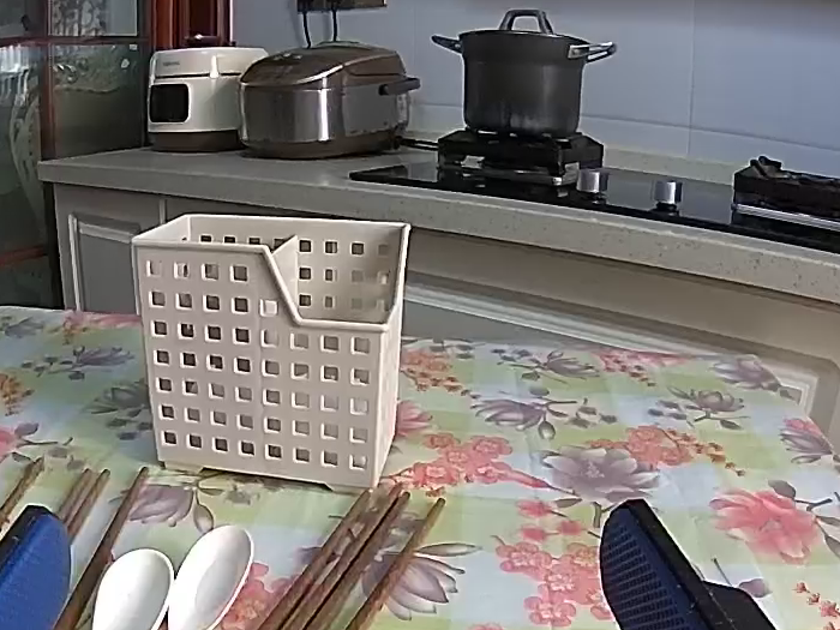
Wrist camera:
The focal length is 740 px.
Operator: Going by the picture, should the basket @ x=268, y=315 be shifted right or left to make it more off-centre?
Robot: left
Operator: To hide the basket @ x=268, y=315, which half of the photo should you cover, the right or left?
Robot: left
